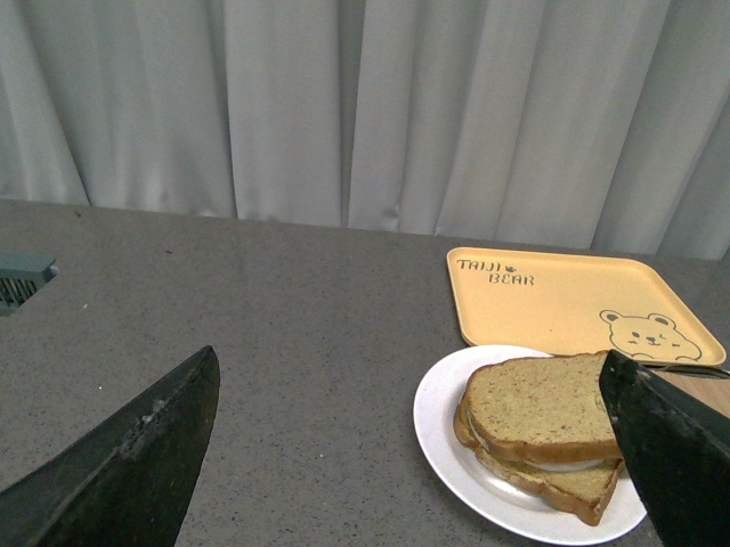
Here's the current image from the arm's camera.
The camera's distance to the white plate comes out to 428 mm.
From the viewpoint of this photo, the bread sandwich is 350 mm away.
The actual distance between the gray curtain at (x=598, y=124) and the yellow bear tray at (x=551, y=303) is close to 259 mm.
